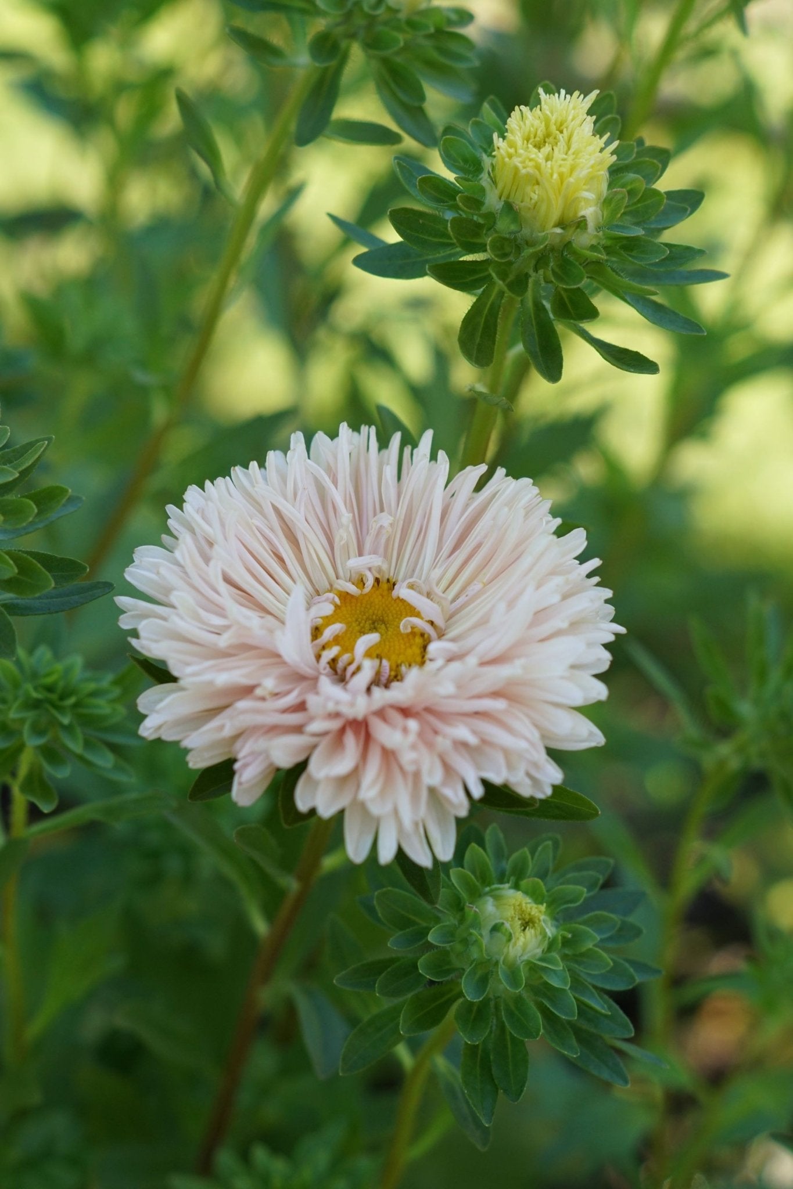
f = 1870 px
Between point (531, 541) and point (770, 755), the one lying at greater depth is point (770, 755).
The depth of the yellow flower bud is 30.4 cm.
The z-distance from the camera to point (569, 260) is 30.9 cm.
